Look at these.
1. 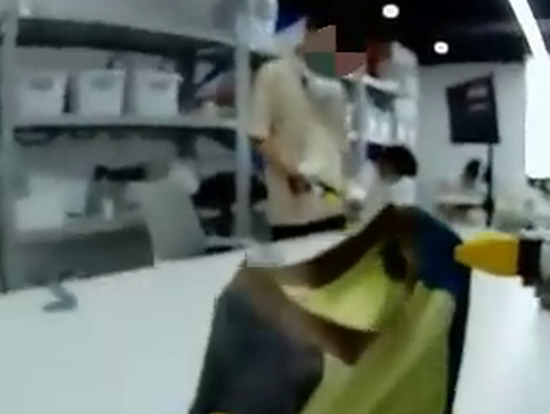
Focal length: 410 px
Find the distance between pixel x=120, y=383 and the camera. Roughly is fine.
0.5 meters
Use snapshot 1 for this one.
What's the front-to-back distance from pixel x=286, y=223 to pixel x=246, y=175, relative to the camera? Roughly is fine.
1.0 meters
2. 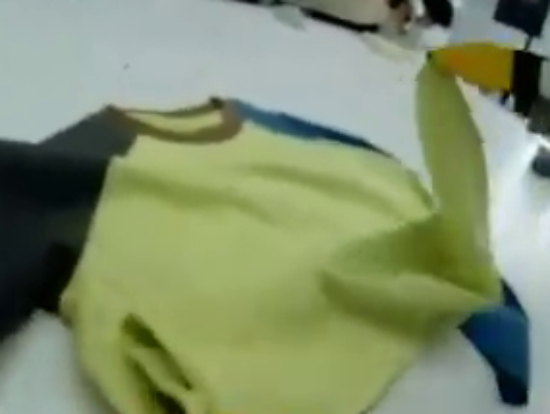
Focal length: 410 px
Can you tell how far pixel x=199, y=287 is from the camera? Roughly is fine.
0.2 meters
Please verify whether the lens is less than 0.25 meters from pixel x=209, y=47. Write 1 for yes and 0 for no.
0
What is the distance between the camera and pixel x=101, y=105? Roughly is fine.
0.3 meters
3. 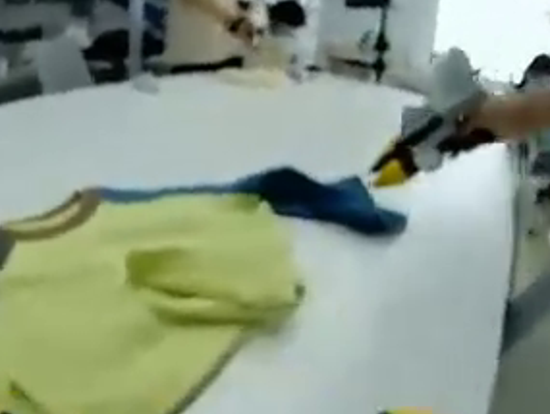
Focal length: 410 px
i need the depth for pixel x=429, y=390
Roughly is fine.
0.3 meters
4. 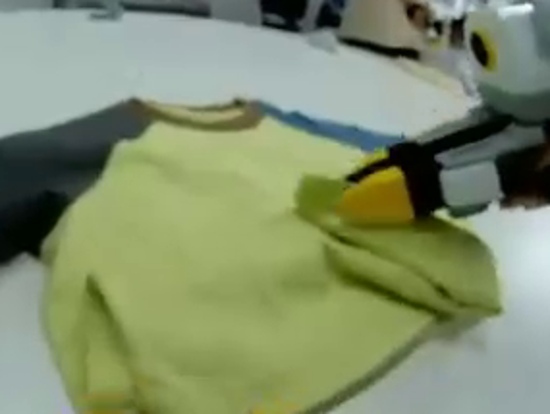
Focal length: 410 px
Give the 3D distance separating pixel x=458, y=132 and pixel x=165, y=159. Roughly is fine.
0.2 meters
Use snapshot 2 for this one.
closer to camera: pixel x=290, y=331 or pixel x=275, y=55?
Pixel x=290, y=331
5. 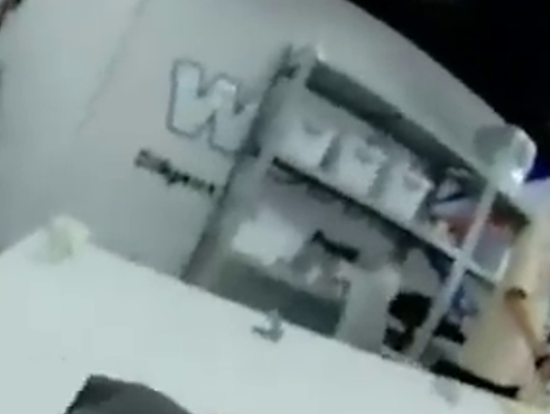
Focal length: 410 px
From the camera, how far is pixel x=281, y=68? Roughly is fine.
2.7 meters
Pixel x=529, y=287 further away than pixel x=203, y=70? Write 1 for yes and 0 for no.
0
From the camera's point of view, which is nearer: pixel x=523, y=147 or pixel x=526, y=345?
Pixel x=526, y=345
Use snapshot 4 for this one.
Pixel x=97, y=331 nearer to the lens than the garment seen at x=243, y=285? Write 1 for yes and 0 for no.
1
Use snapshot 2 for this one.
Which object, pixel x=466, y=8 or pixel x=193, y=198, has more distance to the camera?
Pixel x=466, y=8
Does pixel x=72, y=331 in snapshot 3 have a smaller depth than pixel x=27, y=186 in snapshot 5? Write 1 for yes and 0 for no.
1
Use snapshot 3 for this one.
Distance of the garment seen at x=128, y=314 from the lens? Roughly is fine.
0.3 meters
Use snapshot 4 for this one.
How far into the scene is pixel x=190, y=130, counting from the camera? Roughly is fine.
0.3 meters
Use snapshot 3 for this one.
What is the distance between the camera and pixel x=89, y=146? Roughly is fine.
0.7 meters
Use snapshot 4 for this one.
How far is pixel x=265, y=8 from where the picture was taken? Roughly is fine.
2.5 meters
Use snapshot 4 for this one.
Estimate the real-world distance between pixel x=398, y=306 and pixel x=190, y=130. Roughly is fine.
0.2 meters
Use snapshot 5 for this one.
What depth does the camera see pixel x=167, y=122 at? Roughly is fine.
2.5 meters
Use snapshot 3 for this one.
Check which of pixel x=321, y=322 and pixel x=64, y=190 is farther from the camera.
Pixel x=64, y=190
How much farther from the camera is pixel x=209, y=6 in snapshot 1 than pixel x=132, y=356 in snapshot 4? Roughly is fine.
3.1 meters
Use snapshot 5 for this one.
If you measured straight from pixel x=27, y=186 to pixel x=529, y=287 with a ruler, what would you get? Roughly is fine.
2.5 meters
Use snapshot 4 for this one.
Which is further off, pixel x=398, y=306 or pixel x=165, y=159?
Pixel x=165, y=159
